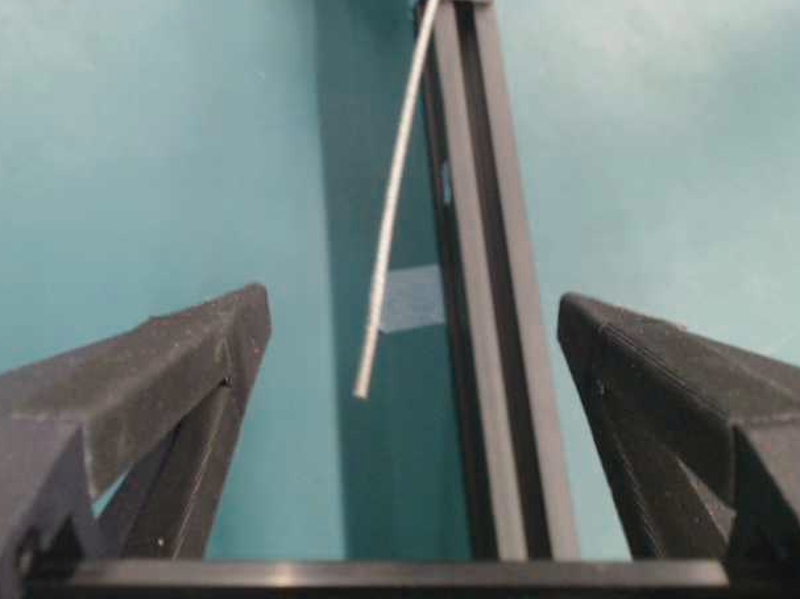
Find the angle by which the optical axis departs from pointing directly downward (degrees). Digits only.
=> 25
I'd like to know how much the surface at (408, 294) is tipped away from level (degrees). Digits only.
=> 1
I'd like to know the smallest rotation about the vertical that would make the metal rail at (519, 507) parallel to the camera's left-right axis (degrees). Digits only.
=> 85
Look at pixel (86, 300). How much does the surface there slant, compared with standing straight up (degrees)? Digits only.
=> 90
